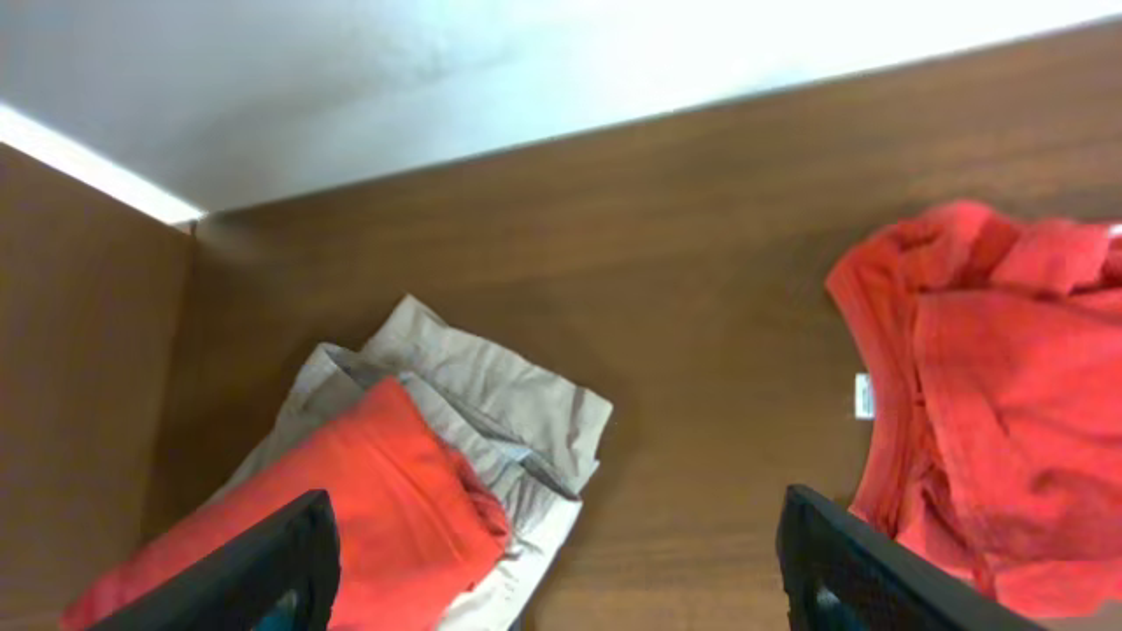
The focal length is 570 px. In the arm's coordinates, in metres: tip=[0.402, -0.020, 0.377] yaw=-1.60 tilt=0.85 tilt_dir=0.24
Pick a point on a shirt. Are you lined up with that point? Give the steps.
Shirt: at (1015, 404)
Going straight down, the gripper lands at: (702, 523)
Error right in the image ≈ 0.212 m
Error up in the image ≈ 0.075 m
Image right, in the arm's axes = (cos(yaw), sin(yaw)) = (cos(-1.60), sin(-1.60)) = (-0.029, -1.000)
Image up, in the arm's axes = (-sin(yaw), cos(yaw)) = (1.000, -0.029)
Move = error right × image right + error up × image up = 0.212 × (-0.029, -1.000) + 0.075 × (1.000, -0.029) = (0.069, -0.214) m
Target = tip + move = (0.402, -0.020) + (0.069, -0.214) = (0.471, -0.234) m
Length of the move = √(0.069² + (-0.214)²) = 0.225 m
Lined up (within 0.02 m)? 0.225 ≥ 0.02, so no
